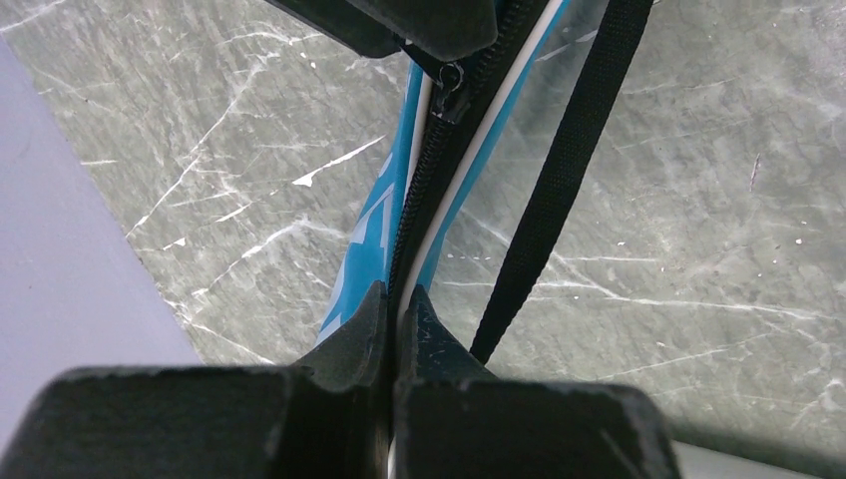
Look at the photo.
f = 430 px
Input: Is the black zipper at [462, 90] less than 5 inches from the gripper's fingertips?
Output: Yes.
